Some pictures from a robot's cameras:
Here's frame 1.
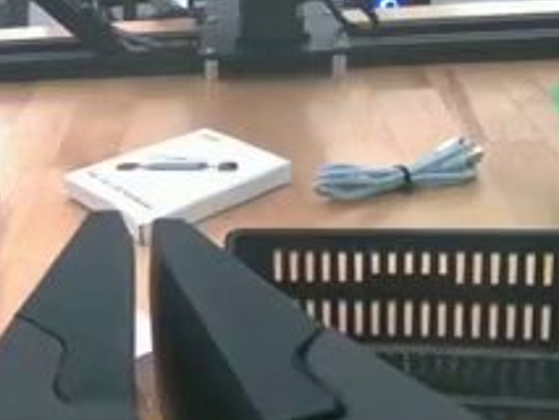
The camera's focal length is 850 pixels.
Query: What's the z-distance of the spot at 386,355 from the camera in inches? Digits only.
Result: 15.6
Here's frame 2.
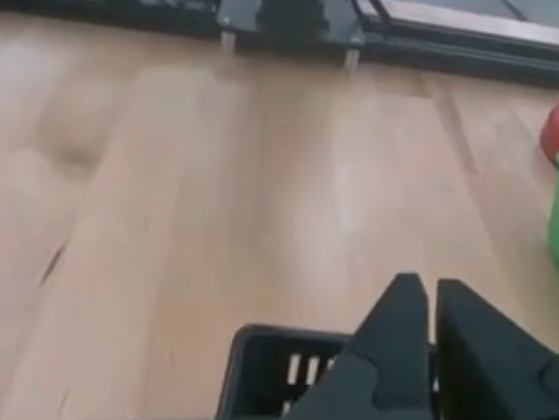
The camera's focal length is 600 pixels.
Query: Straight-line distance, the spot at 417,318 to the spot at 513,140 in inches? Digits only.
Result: 16.8
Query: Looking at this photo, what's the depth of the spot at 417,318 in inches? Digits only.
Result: 3.3
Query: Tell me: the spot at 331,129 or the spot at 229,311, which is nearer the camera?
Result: spot at 229,311
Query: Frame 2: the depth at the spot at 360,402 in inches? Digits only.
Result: 2.4
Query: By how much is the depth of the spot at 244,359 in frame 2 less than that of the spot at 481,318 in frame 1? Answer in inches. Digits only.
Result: 7.5
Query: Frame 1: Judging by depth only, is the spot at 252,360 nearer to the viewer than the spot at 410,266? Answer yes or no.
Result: yes
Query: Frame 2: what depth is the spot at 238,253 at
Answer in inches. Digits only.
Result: 13.0
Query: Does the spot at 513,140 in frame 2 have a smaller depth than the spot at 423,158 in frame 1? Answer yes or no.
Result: yes
